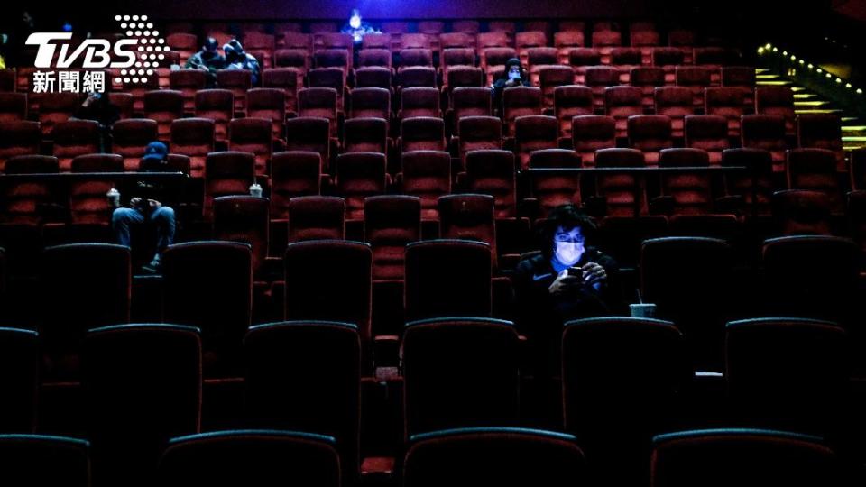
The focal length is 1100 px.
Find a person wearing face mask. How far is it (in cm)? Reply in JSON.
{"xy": [562, 286], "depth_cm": 485.9}
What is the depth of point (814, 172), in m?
6.749
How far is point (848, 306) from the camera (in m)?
5.187
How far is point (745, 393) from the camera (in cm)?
440.3
